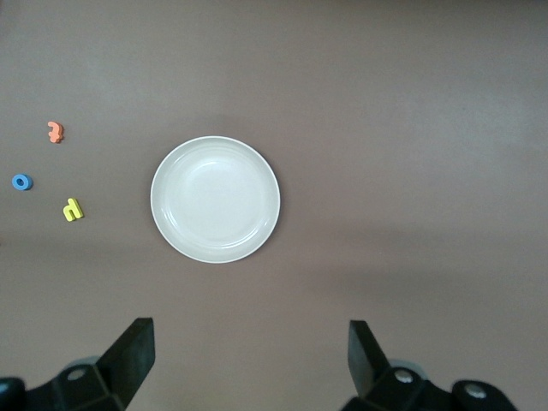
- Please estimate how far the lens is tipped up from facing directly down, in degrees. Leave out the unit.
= 9
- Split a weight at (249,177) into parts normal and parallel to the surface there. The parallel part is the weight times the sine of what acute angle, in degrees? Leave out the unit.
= 9
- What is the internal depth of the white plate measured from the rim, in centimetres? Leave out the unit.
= 1.6
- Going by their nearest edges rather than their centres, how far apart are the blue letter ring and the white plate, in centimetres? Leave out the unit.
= 19.2
